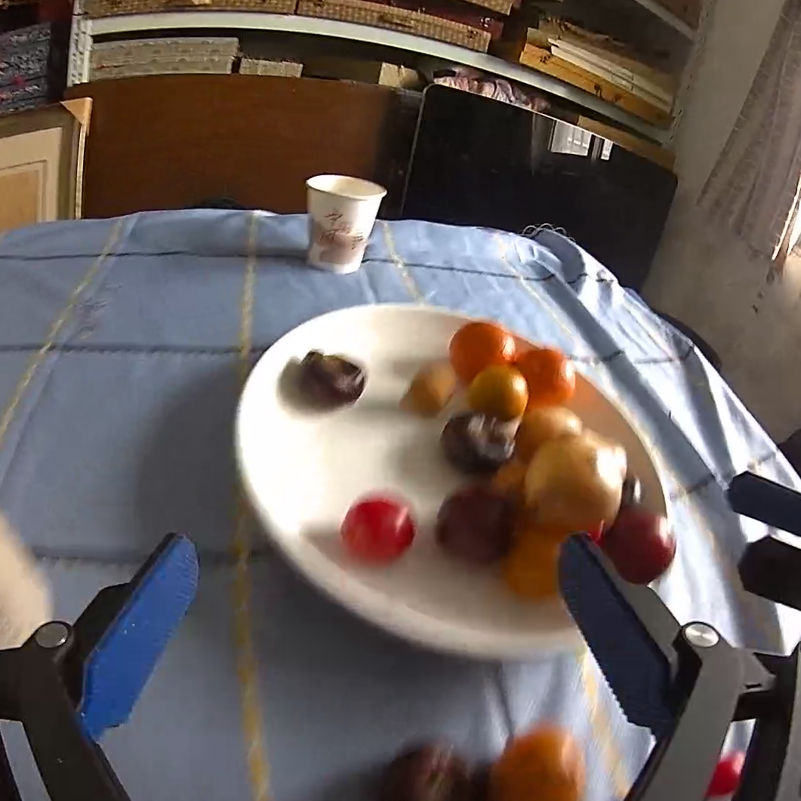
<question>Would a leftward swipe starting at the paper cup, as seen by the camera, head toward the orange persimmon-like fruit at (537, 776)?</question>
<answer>no</answer>
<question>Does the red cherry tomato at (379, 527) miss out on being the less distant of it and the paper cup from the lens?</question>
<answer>no</answer>
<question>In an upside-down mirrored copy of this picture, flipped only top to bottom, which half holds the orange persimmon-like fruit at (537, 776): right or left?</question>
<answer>right</answer>
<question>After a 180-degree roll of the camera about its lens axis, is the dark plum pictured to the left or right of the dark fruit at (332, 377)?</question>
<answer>left</answer>
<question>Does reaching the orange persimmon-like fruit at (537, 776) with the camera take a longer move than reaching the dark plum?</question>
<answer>no</answer>
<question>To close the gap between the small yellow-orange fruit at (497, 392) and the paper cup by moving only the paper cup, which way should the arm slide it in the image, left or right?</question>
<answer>right</answer>
